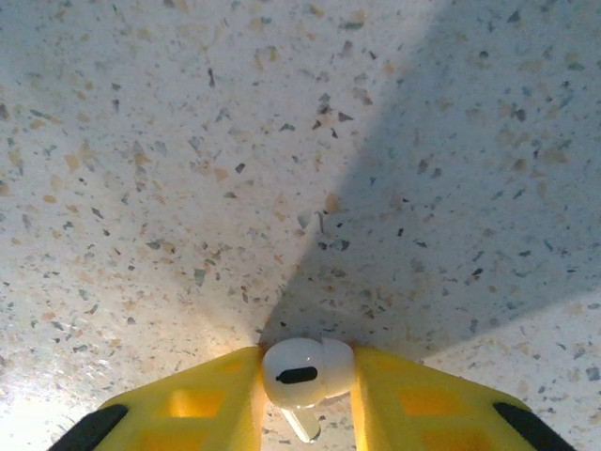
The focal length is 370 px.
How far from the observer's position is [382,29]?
64 millimetres

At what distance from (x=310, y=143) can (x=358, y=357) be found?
0.048 m

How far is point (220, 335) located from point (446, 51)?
78 millimetres

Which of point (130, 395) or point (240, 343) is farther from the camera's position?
point (240, 343)

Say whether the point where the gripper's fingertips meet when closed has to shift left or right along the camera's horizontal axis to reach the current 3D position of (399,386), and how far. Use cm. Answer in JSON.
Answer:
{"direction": "right", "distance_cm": 1.7}

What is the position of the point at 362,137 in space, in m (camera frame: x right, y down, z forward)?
(0.012, -0.018, 0.071)

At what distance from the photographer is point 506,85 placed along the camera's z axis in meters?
0.067

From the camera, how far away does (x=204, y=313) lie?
88 millimetres

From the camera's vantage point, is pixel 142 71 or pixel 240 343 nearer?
pixel 142 71

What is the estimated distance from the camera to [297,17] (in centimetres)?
6.4

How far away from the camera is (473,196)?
0.075 m

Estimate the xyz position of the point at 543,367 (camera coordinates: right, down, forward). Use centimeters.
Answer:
(6.1, 3.5, 9.2)

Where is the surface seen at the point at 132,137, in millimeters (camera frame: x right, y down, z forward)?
(-34, -18, 73)

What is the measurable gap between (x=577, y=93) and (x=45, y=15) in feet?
0.319

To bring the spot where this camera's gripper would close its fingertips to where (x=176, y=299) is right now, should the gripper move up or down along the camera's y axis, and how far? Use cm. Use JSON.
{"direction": "up", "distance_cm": 1.8}

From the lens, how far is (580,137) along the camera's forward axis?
0.070m

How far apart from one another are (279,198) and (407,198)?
0.026 m

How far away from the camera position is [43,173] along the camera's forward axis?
76 millimetres

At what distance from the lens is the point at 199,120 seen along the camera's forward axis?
7.1 cm

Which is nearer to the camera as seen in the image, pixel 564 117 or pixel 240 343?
pixel 564 117

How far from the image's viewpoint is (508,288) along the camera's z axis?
83mm

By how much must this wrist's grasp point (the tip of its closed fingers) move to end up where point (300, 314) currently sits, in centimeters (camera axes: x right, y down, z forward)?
(-0.2, -1.4, -0.6)

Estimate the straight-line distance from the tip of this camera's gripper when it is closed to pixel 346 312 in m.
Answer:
0.019

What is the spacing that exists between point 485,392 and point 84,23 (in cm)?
9.8

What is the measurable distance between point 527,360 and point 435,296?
32 millimetres
